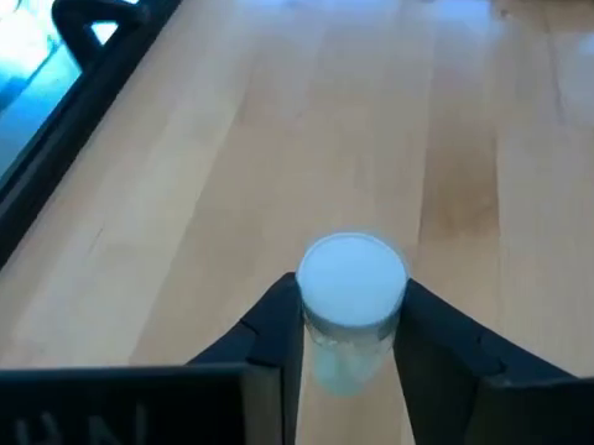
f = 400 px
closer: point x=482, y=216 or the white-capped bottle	the white-capped bottle
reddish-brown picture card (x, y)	not in view
